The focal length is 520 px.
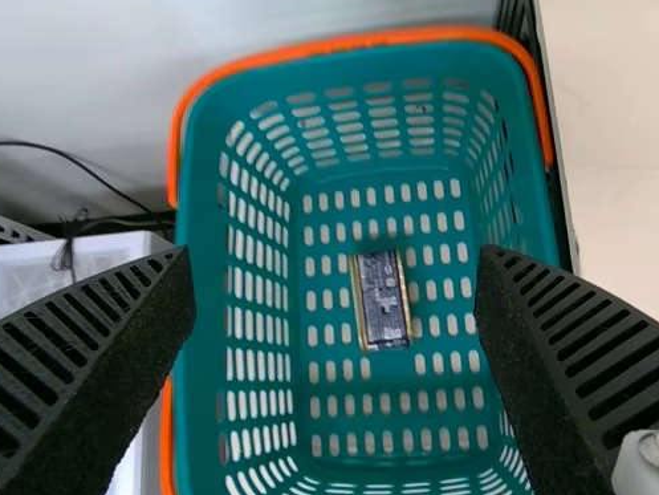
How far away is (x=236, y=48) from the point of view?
1.976 feet

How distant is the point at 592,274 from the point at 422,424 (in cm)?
26.8

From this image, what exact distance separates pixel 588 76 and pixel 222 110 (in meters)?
0.29

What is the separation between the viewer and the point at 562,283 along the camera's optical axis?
4.19 inches

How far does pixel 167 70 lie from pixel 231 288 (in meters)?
0.34

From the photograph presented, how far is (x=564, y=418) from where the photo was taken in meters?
0.08

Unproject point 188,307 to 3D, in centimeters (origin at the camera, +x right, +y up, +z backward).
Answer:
(-3.6, -1.6, -13.7)

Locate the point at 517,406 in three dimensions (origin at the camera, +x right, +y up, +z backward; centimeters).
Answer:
(3.8, -3.2, -10.2)

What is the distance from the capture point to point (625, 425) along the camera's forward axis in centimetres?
7.4

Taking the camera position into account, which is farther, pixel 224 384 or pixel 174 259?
pixel 224 384

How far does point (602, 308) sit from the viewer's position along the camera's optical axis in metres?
0.10

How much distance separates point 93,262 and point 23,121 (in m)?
0.22

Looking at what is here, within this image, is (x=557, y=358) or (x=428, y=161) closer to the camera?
(x=557, y=358)

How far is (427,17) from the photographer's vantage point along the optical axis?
0.55 meters

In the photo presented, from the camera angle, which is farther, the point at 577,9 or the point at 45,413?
the point at 577,9

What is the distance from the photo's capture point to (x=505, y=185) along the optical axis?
0.41 meters

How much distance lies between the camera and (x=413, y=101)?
47.3 cm
